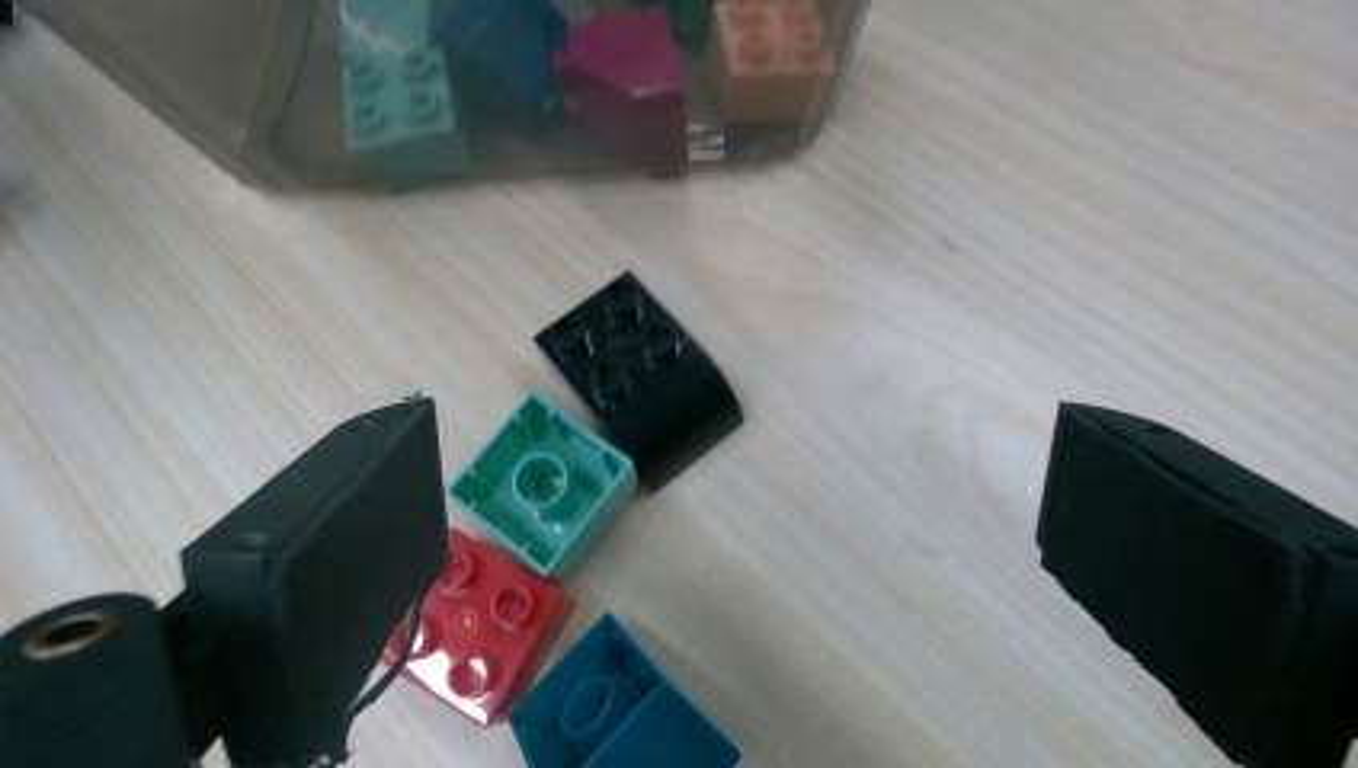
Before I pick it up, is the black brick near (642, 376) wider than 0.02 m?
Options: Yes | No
Yes

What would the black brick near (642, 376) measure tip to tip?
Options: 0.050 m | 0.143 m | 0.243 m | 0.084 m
0.050 m

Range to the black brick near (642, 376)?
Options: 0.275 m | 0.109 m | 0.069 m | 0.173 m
0.173 m

